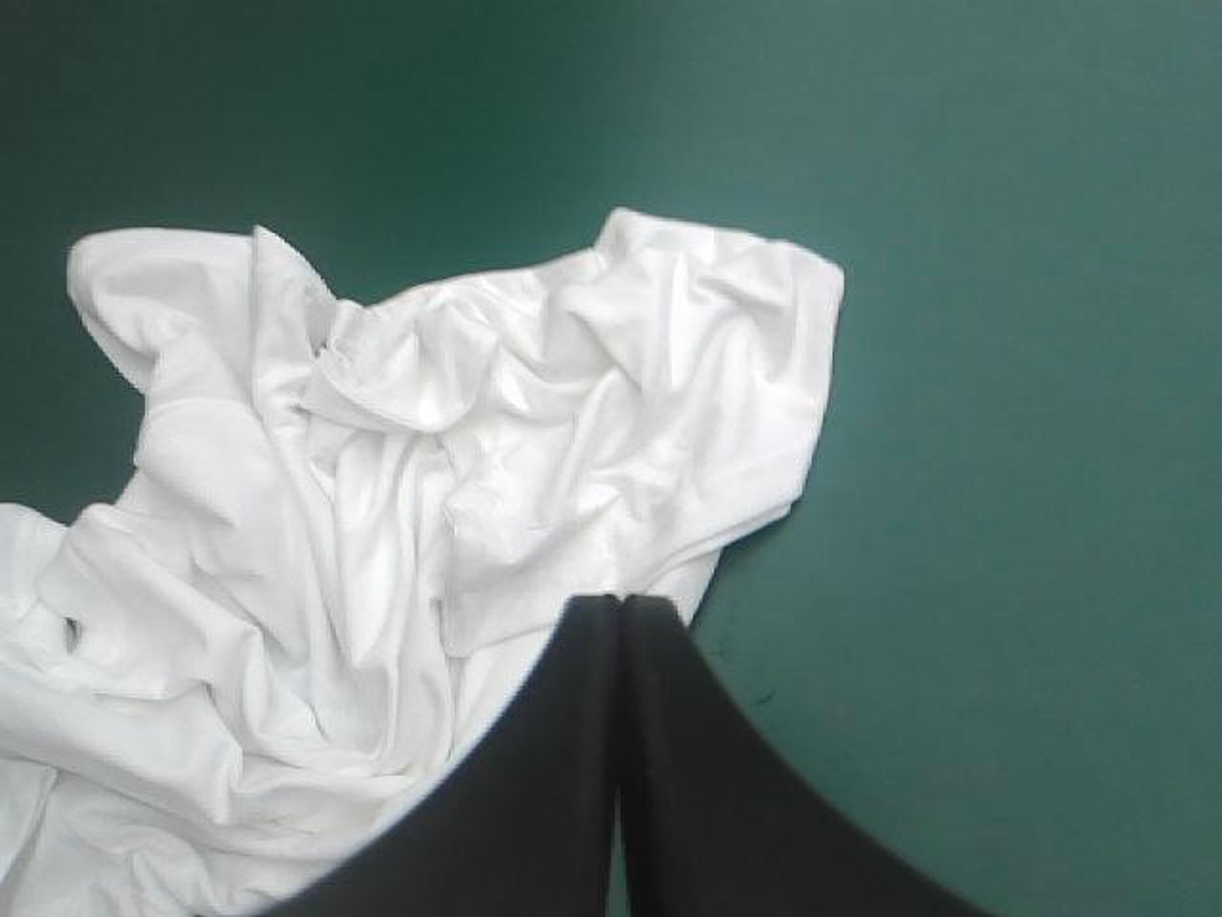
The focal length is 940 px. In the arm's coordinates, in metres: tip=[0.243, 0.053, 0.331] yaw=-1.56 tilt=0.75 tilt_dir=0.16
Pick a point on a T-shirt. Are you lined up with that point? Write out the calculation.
T-shirt: at (438, 478)
Spot straight below the gripper: (697, 750)
Offset right in the picture: about -0.109 m
Offset up in the picture: about 0.108 m
Picture right, in the arm's axes = (cos(yaw), sin(yaw)) = (cos(-1.56), sin(-1.56)) = (0.011, -1.000)
Picture up, in the arm's axes = (-sin(yaw), cos(yaw)) = (1.000, 0.011)
Move = offset right * picture right + offset up * picture up = -0.109 * (0.011, -1.000) + 0.108 * (1.000, 0.011) = (0.107, 0.110) m
Target = tip + move = (0.243, 0.053) + (0.107, 0.110) = (0.350, 0.163) m
Distance to move = sqrt(0.107^2 + 0.110^2) = 0.153 m
Lined up (within 0.02 m)? 0.153 >= 0.02, so no
